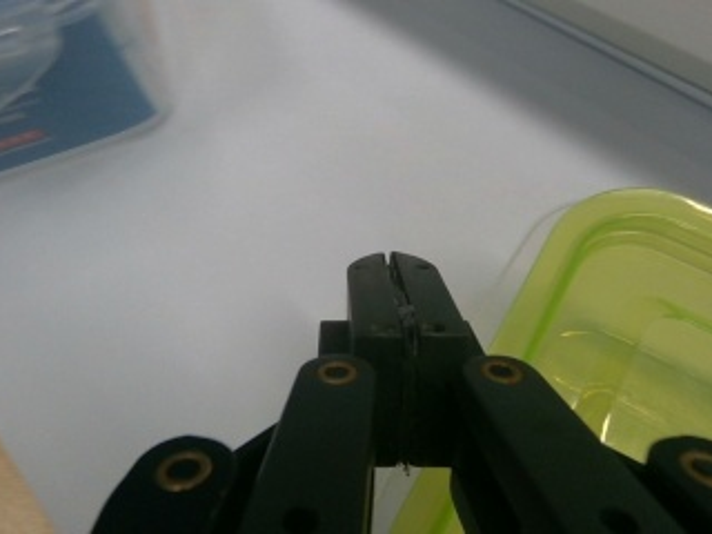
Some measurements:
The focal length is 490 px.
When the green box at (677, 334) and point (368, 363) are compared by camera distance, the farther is the green box at (677, 334).
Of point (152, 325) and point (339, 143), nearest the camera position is point (152, 325).
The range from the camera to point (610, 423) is 5.2 inches.
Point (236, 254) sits 6.7 inches from the camera.
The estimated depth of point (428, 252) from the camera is 6.4 inches.
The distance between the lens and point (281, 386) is 5.9 inches.
